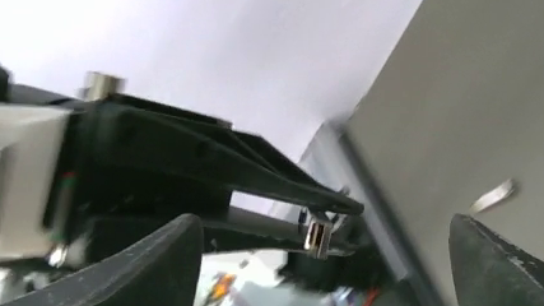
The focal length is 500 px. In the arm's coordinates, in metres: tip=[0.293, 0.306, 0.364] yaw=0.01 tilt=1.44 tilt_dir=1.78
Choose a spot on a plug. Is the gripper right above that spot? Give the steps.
Plug: at (320, 232)
Going straight down, the gripper lands: right of the picture
Offset right in the picture ≈ -0.075 m
Offset up in the picture ≈ 0.026 m
Picture right, in the arm's axes = (cos(yaw), sin(yaw)) = (cos(0.01), sin(0.01)) = (1.000, 0.010)
Picture up, in the arm's axes = (-sin(yaw), cos(yaw)) = (-0.010, 1.000)
Move = offset right · picture right + offset up · picture up = -0.075 · (1.000, 0.010) + 0.026 · (-0.010, 1.000) = (-0.075, 0.025) m
Goal = tip + move = (0.293, 0.306) + (-0.075, 0.025) = (0.218, 0.331) m
Distance to move = √((-0.075)² + 0.025²) = 0.079 m
Lined up (within 0.02 m)? 0.079 ≥ 0.02, so no
